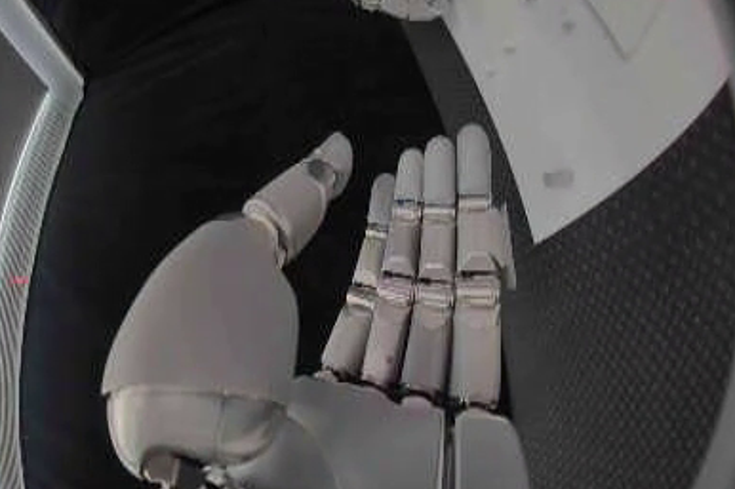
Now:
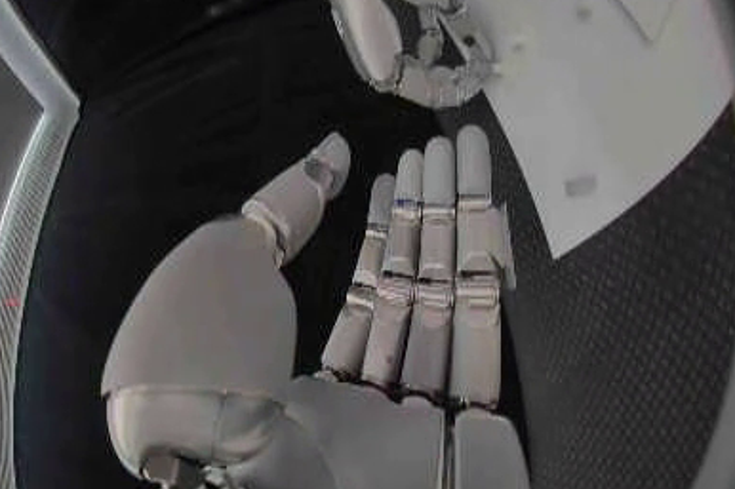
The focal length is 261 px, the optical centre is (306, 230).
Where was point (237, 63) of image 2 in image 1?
[242, 44]
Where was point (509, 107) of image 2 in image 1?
[500, 105]
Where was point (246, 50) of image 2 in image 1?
[252, 31]
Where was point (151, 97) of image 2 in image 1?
[156, 77]
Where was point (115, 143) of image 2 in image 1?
[120, 122]
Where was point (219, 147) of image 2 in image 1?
[225, 127]
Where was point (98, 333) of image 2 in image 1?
[104, 308]
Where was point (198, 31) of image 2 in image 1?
[204, 11]
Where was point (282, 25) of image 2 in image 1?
[288, 7]
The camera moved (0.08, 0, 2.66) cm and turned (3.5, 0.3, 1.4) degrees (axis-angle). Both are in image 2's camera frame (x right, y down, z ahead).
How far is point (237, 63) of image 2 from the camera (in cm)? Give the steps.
In image 1: (242, 44)
Lens distortion: too large to triangulate
Depth ≈ 102.5 cm
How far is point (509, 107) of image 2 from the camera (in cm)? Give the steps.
In image 1: (500, 105)
Lens distortion: too large to triangulate
Depth ≈ 20.9 cm
